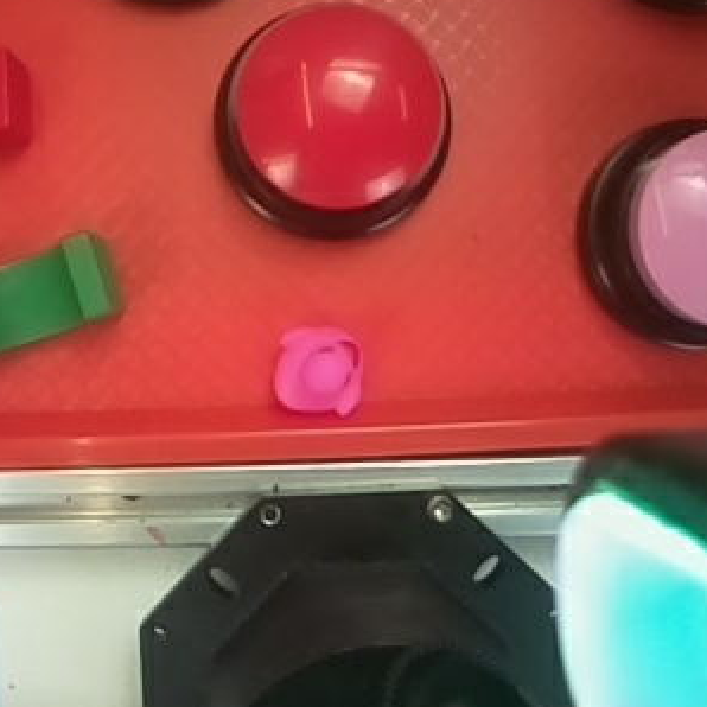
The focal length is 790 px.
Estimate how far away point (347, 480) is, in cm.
29.0
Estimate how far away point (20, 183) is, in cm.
29.9
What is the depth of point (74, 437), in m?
0.283
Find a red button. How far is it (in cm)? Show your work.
Position in the image: (338, 96)
Endpoints: (228, 107), (447, 107)
Apparent size = 447 - 228 = 219 px
True size ≈ 7.7 cm
Distance from the camera = focal length × true size / apparent size = 790 × 7.7 / 219 = 27.8 cm
